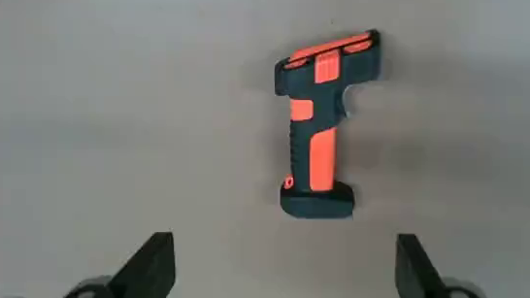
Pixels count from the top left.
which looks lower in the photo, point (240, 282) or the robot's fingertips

point (240, 282)

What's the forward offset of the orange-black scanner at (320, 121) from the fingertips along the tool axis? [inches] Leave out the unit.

7.9

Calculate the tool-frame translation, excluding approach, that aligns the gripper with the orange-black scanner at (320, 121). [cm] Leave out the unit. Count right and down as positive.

(1.7, -2.1)

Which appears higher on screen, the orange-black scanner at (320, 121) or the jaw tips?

the orange-black scanner at (320, 121)

